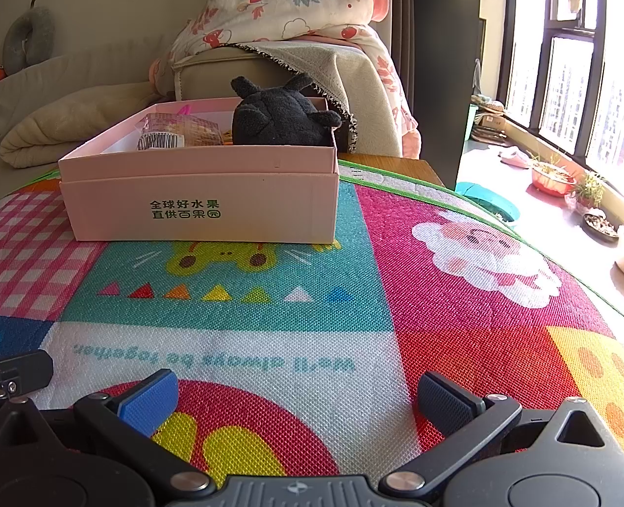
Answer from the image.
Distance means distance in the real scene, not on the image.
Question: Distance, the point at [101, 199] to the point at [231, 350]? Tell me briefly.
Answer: Around 0.148 m, point to point.

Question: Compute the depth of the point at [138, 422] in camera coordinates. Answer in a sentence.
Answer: The point at [138, 422] sits about 0.087 m away.

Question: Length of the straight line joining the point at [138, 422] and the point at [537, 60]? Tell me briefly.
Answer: 3.426 m or so.

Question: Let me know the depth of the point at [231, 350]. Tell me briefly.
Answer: About 0.164 m.

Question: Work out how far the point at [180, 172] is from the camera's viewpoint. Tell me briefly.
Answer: Maybe 0.215 m.

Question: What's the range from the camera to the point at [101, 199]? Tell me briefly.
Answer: Roughly 0.220 m from the viewpoint.

